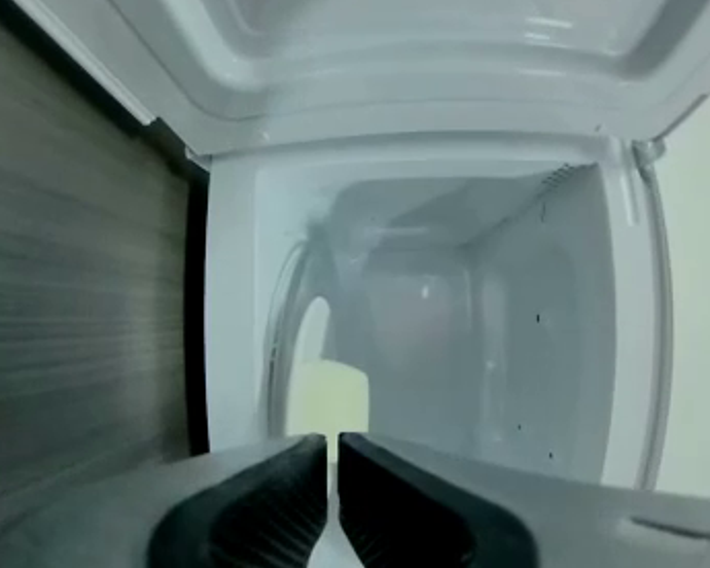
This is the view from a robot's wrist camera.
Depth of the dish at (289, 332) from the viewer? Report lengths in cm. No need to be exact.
17
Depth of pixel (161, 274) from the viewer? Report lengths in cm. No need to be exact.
14
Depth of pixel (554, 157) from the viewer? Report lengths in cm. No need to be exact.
14
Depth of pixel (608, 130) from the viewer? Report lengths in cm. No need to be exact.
12
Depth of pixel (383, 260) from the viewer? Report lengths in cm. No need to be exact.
41
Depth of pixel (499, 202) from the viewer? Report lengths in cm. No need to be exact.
24
